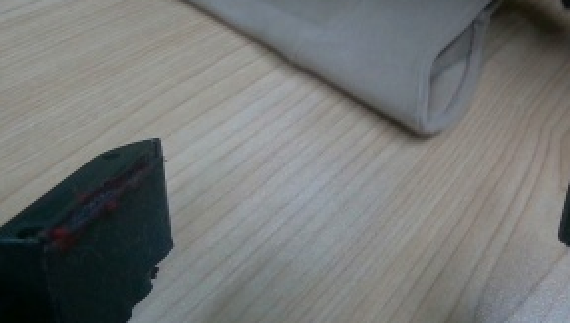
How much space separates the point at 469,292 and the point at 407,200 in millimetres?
32

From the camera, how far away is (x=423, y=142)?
0.146 m

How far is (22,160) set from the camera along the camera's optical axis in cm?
14.5

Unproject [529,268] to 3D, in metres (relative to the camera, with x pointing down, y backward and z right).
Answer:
(0.030, -0.118, 0.070)

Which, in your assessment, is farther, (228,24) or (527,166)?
(228,24)

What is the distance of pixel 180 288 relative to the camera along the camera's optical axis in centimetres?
11.8

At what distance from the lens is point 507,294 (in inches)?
4.48

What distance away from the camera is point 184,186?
0.138 m

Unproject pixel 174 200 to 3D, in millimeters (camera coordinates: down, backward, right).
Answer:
(12, -135, -33)

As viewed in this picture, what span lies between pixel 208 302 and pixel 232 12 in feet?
0.398

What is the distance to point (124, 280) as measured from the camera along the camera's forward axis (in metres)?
0.075

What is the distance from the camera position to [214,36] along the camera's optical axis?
18.2 cm

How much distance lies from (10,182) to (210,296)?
74 millimetres

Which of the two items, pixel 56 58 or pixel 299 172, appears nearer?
pixel 299 172

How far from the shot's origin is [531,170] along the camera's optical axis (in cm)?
13.8

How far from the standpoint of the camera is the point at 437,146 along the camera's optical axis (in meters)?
0.145

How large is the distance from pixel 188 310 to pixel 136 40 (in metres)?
0.115

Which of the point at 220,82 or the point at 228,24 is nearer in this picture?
the point at 220,82

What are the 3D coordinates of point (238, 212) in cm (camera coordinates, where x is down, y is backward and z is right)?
(1.5, -13.2, -1.4)

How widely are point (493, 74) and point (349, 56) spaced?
0.060 metres

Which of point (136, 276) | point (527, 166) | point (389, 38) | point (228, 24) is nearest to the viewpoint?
point (136, 276)

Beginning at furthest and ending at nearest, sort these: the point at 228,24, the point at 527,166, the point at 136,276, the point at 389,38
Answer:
the point at 228,24 > the point at 389,38 > the point at 527,166 > the point at 136,276

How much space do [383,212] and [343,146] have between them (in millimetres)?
28
